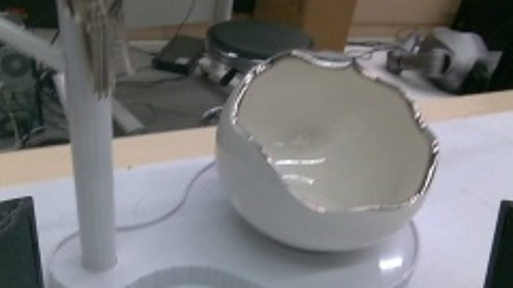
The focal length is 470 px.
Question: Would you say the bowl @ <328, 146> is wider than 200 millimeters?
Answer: nope

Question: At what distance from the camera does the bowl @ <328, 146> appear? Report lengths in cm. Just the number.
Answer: 34.1

